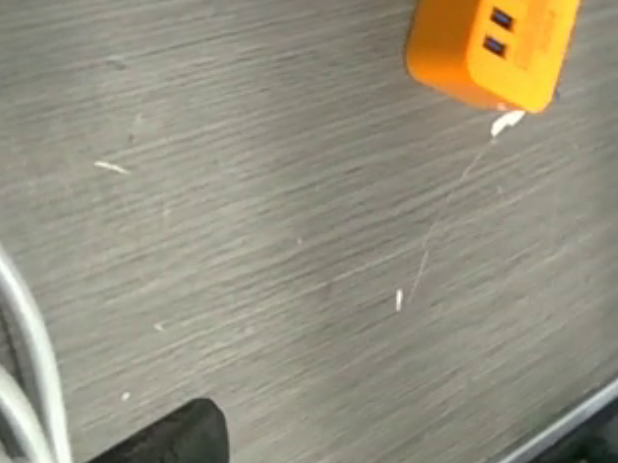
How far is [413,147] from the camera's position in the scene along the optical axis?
0.33 metres

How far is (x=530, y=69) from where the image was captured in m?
0.31

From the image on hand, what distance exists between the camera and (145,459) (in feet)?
0.38

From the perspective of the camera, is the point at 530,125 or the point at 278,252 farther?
the point at 530,125

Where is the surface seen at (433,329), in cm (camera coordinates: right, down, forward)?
(5.1, 4.0, 35.0)

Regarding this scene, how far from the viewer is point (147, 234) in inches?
10.72

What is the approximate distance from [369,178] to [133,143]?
89 millimetres

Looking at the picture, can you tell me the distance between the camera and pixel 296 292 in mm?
307

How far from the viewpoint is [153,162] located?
270mm

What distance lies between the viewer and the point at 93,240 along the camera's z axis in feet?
0.86

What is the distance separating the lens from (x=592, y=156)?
39.0 centimetres

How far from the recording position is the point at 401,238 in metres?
0.33

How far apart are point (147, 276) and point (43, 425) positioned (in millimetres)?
58

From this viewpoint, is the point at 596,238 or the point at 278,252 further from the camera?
the point at 596,238

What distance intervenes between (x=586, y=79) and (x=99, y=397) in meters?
0.24

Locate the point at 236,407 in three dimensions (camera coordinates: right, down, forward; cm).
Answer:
(-2.4, 6.1, 30.2)

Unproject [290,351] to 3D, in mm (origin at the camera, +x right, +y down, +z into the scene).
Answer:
(-5, 43, 310)

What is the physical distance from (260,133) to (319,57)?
0.108 feet

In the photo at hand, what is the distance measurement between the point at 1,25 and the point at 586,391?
312 mm

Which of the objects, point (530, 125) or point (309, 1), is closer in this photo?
point (309, 1)

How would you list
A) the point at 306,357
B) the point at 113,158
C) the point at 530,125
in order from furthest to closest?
the point at 530,125 → the point at 306,357 → the point at 113,158

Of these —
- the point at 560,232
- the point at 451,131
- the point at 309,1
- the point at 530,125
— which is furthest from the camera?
the point at 560,232

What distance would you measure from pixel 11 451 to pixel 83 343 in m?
0.04
